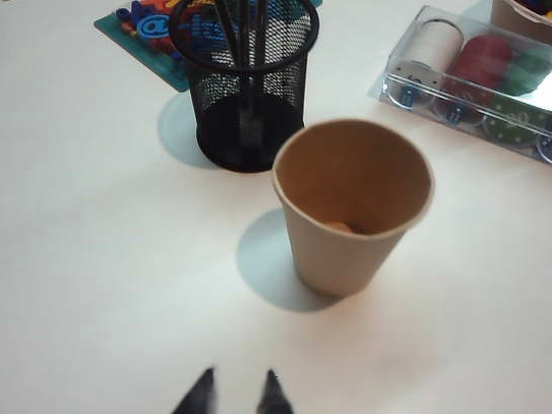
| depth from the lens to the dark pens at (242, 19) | 30.0 cm |
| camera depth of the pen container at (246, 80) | 26.5 cm |
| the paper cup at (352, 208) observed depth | 29.2 cm |
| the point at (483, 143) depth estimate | 35.1 cm |
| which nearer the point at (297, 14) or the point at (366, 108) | the point at (297, 14) |
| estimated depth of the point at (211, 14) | 31.2 cm |
